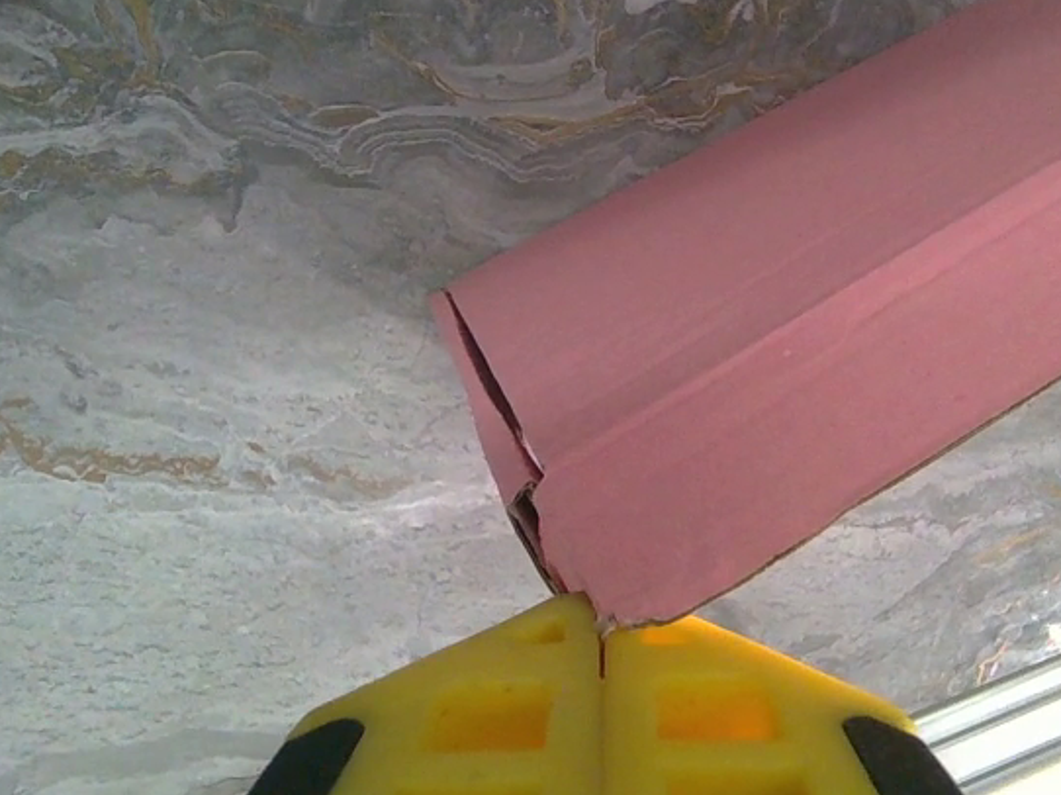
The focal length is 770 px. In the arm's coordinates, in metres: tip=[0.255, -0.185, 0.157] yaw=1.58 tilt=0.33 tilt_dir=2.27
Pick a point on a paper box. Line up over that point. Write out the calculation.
Paper box: pixel (754, 337)
Where the gripper would land: (472, 358)
Error right in the image ≈ 0.023 m
Error up in the image ≈ 0.034 m
Image right, in the arm's axes = (cos(yaw), sin(yaw)) = (cos(1.58), sin(1.58)) = (-0.009, 1.000)
Image up, in the arm's axes = (-sin(yaw), cos(yaw)) = (-1.000, -0.009)
Move = error right * image right + error up * image up = 0.023 * (-0.009, 1.000) + 0.034 * (-1.000, -0.009) = (-0.034, 0.023) m
New position = tip + move = (0.255, -0.185) + (-0.034, 0.023) = (0.221, -0.162) m
Length of the move = sqrt((-0.034)^2 + 0.023^2) = 0.041 m
Lined up already (within 0.02 m)? 0.041 >= 0.02, so no
